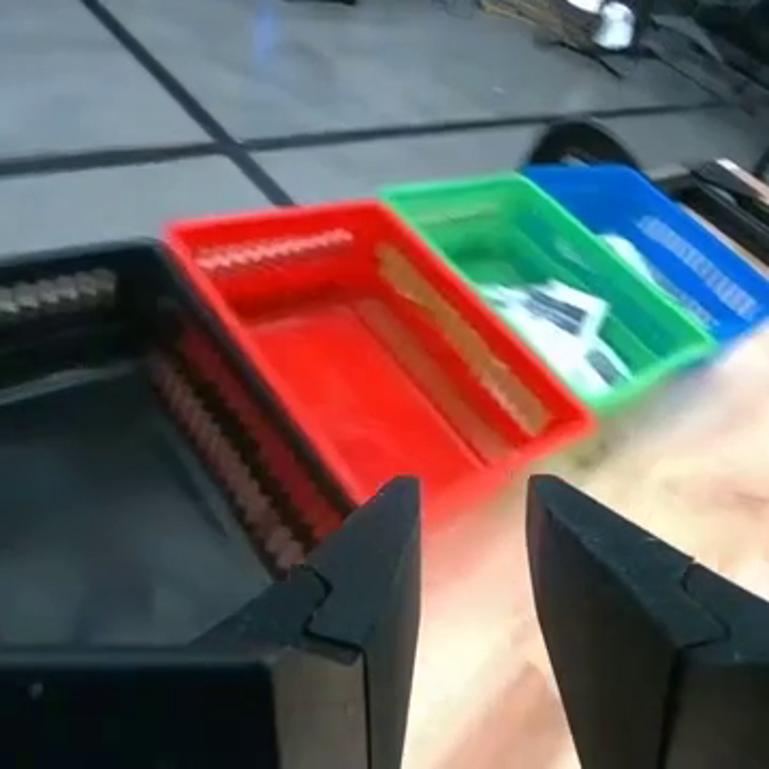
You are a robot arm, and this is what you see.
- Work out how much the end effector should move sideways and vertically to point at the green bin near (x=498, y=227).
- 3.9 centimeters to the right / 0.6 centimeters up.
- What forward distance along the approach axis separates the fingertips from the green bin?
- 32.4 centimeters.
